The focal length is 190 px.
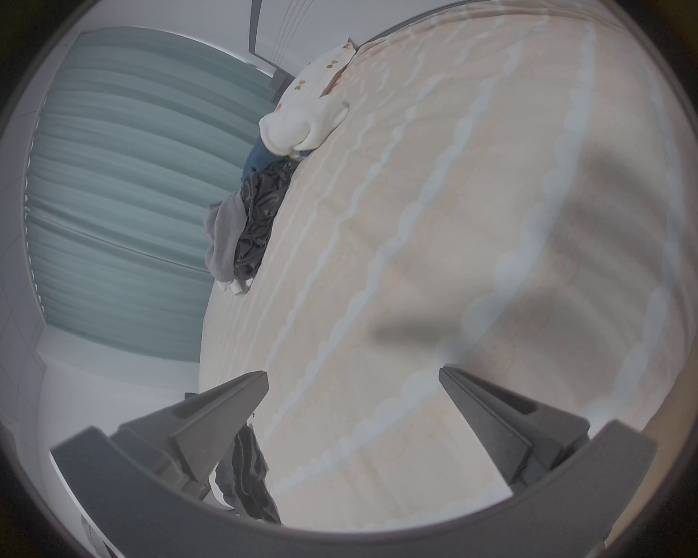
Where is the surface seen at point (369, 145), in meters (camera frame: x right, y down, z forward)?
(0.025, -0.160, 0.196)

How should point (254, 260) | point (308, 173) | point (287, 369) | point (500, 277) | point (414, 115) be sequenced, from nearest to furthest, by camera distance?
point (500, 277) → point (414, 115) → point (287, 369) → point (308, 173) → point (254, 260)

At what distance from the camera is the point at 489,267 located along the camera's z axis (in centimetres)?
8.5

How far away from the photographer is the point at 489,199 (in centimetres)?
8.9

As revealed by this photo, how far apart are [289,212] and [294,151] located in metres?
0.151

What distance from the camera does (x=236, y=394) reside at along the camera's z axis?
6.1 cm

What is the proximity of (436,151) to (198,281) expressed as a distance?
211.8cm

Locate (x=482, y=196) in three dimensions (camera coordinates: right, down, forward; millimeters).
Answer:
(80, -49, 93)

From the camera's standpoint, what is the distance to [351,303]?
0.513ft

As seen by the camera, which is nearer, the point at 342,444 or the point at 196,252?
the point at 342,444

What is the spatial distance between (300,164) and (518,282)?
0.441 metres

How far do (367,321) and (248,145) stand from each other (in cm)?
162.9

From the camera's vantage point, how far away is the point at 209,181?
1148 millimetres

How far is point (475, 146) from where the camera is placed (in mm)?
99

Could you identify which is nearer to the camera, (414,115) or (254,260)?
(414,115)

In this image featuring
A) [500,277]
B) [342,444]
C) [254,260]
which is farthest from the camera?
[254,260]

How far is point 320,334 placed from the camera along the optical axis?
0.582ft

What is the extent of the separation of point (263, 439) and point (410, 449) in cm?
25.3

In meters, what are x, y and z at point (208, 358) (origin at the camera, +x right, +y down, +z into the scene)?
(-0.715, 0.405, 0.778)

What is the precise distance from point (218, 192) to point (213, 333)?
1131mm

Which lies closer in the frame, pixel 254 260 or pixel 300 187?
pixel 300 187

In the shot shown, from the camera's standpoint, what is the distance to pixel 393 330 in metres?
0.120

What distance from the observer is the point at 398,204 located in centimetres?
14.3
